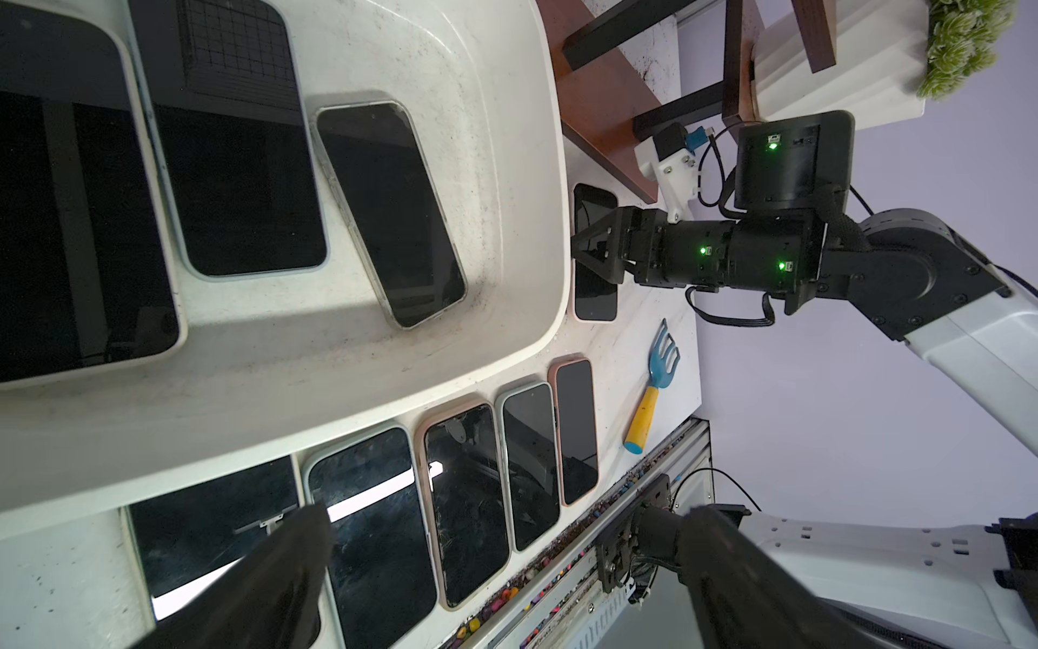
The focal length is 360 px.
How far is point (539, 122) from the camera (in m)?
0.302
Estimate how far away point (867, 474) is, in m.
0.580
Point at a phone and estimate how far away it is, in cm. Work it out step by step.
Location: (571, 379)
Opposite edges: (568, 360), (584, 495)
Span in pixels = sqrt((584 - 568)^2 + (495 - 360)^2) = 136 px
True span: about 15.2 cm
Distance from the camera = focal length * true span / span in pixels = 360 * 15.2 / 136 = 40.2 cm
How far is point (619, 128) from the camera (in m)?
0.489
